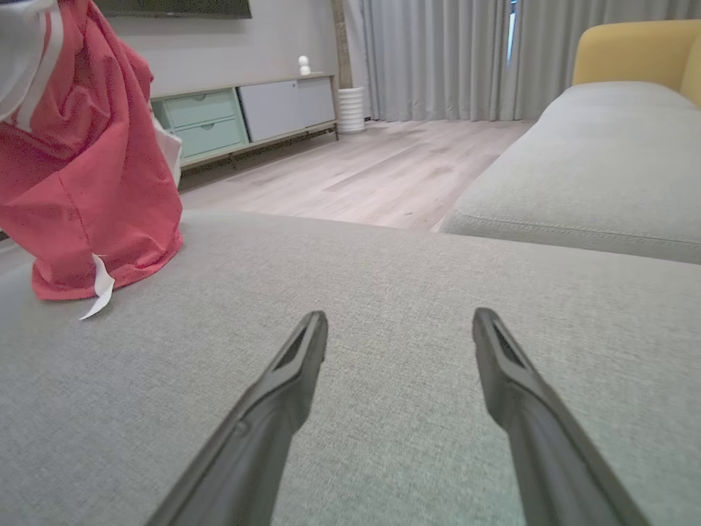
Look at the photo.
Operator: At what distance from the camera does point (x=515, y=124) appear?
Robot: About 298.4 centimeters.
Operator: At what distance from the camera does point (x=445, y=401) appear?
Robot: About 17.3 centimeters.
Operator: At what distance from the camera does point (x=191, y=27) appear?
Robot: About 235.0 centimeters.
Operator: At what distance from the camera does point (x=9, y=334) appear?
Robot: About 31.0 centimeters.
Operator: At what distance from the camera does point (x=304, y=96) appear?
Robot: About 269.4 centimeters.
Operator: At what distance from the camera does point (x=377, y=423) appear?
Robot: About 17.0 centimeters.
